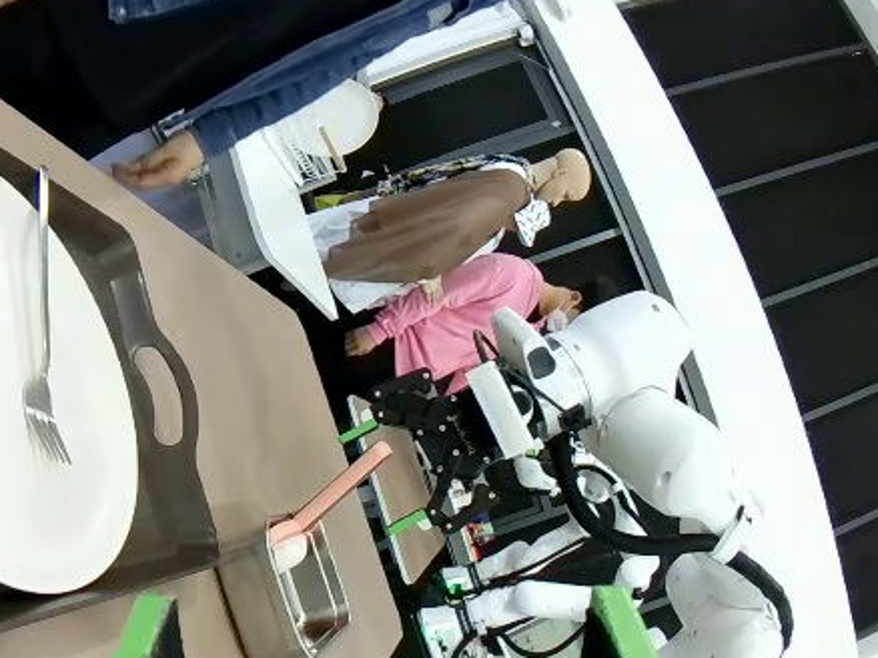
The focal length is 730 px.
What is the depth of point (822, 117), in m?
4.363
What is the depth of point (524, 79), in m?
5.026
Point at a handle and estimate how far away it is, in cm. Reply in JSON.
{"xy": [303, 514], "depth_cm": 64.3}
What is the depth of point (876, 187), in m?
4.230
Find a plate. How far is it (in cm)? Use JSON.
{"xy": [49, 534], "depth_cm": 36.2}
